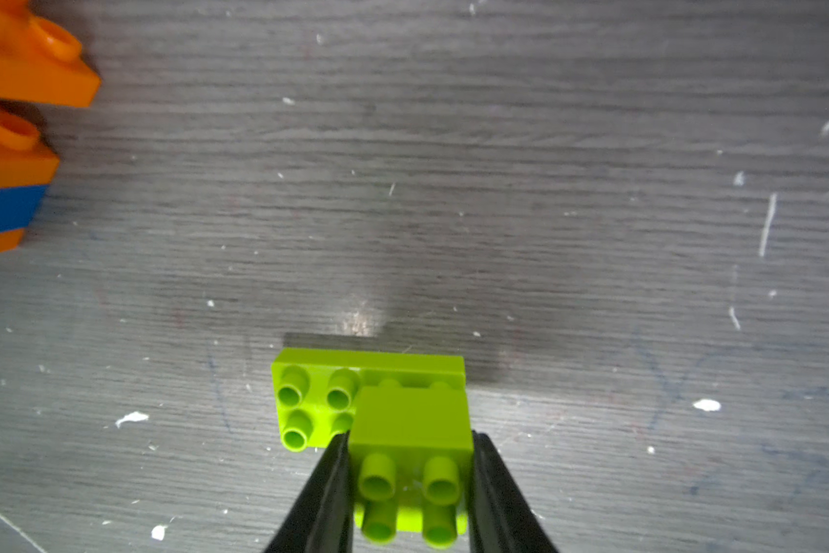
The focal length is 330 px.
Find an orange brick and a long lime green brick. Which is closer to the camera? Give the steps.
Orange brick: pixel (45, 49), depth ≈ 8.0 cm
Long lime green brick: pixel (321, 378), depth ≈ 10.1 cm
Compare the depths: 8.0 < 10.1
Closer to the camera: orange brick
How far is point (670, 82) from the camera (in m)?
0.080
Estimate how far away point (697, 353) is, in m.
0.100
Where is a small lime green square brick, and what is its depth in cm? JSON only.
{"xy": [409, 436], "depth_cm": 8.6}
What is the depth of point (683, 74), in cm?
7.9
